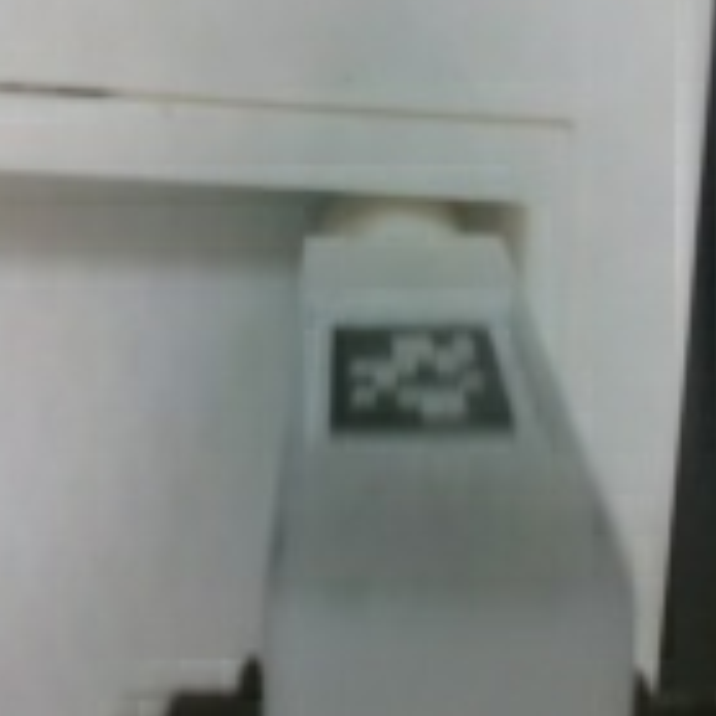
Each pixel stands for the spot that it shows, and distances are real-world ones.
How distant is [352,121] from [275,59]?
12mm

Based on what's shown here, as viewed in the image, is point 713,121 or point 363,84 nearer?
point 363,84

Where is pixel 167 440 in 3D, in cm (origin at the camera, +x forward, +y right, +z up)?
(15.8, -3.6, -0.9)

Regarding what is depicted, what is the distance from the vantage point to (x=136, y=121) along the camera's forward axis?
0.121 metres

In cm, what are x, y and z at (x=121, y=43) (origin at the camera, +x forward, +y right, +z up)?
(11.9, -3.4, 2.6)

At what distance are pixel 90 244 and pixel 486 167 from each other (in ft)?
0.244

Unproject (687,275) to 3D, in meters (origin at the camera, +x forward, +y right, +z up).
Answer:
(0.127, 0.052, 0.007)

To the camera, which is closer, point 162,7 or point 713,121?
point 162,7

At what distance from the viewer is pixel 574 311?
0.127 meters

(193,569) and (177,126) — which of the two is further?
(193,569)

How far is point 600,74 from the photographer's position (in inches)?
4.75

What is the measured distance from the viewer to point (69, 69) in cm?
12.0

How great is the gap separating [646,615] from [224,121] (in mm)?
83

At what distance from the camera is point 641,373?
0.423 feet

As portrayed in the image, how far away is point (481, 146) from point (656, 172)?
0.027 metres

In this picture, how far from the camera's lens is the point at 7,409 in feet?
0.515

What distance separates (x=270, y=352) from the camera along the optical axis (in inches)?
6.09

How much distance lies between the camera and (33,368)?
0.155 meters

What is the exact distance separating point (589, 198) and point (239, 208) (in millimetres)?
63

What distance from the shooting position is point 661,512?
0.435 feet

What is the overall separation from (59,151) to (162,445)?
0.150 ft
